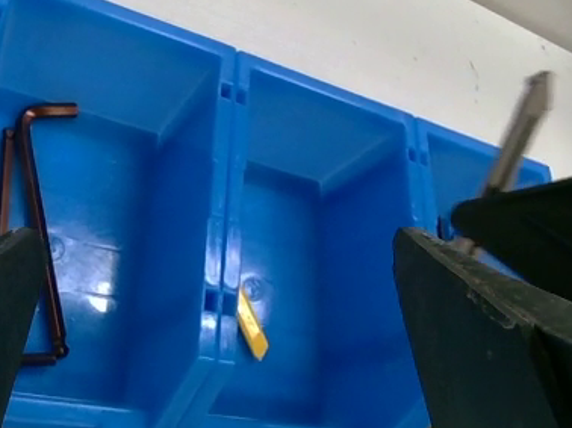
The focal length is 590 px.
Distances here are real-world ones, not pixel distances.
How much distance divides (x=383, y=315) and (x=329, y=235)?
10.0 cm

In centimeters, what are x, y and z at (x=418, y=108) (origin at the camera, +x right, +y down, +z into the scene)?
(14.0, -11.4, 63.9)

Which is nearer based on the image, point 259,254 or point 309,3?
point 259,254

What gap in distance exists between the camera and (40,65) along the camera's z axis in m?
0.377

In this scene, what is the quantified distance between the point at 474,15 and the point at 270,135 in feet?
1.476

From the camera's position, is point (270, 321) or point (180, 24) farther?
point (180, 24)

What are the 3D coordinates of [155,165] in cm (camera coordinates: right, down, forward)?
(-10.0, -3.7, 44.3)

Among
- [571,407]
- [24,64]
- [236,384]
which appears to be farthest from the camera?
[236,384]

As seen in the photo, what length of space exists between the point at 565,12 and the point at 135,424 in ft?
2.577

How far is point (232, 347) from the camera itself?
1.018ft

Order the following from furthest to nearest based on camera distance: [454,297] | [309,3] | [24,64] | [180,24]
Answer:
1. [309,3]
2. [180,24]
3. [24,64]
4. [454,297]

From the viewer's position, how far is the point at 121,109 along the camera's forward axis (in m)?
0.426

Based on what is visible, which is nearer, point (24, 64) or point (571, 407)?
point (571, 407)

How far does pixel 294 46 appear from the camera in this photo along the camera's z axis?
57.5cm

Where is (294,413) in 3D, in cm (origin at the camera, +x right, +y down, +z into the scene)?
(0.5, 14.4, 43.9)

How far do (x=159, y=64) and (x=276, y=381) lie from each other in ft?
0.789

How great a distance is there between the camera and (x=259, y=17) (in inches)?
22.18

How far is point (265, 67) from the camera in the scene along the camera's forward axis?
1.280 feet

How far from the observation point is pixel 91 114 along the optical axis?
1.408ft

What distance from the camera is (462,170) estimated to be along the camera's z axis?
50.4 centimetres

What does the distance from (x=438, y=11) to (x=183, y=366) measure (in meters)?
0.587

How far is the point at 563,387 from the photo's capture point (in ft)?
0.254

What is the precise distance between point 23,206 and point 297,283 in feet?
0.709
